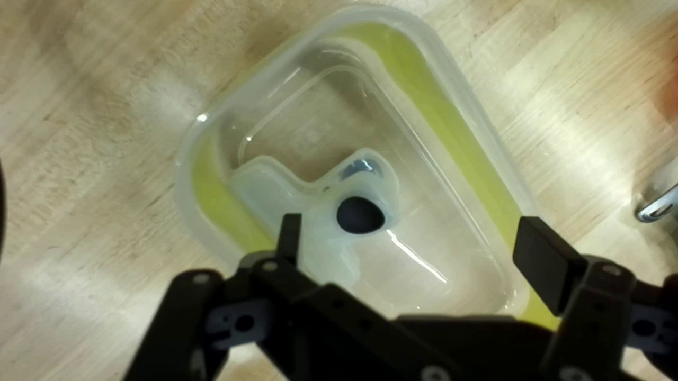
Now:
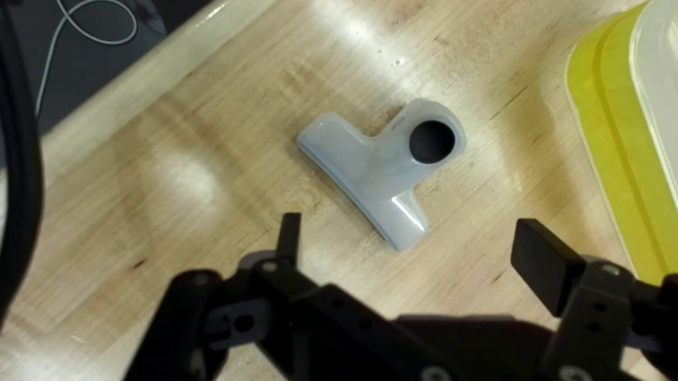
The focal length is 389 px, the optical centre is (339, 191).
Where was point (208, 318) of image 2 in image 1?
on the gripper
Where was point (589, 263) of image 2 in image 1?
on the gripper
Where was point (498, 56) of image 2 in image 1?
[149, 129]
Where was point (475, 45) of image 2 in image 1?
[112, 118]
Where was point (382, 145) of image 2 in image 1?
moved
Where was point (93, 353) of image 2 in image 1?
out of view
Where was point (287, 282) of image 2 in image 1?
on the gripper
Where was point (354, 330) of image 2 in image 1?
on the gripper
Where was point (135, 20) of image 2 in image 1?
out of view
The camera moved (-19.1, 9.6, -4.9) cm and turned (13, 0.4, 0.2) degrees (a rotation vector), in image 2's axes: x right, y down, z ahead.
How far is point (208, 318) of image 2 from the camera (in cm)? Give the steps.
In image 1: it moves with the camera, so can't triangulate
Depth by eye ~ 9.6 cm
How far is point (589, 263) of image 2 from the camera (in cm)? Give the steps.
In image 1: it moves with the camera, so can't triangulate
Depth by eye ~ 12.3 cm
